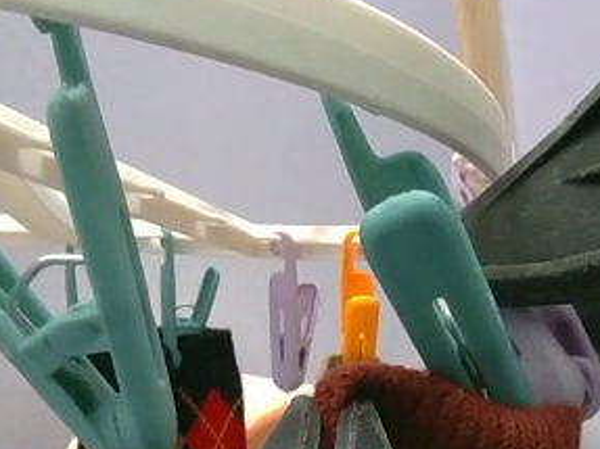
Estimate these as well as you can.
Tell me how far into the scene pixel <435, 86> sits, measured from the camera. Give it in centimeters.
14.4

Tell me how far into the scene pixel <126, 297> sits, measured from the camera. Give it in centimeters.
13.6

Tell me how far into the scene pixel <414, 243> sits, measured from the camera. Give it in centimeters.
13.4

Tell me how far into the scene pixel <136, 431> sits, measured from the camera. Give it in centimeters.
14.8

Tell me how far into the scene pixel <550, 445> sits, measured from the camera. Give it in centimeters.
14.1

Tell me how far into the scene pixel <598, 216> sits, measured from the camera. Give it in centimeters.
15.5

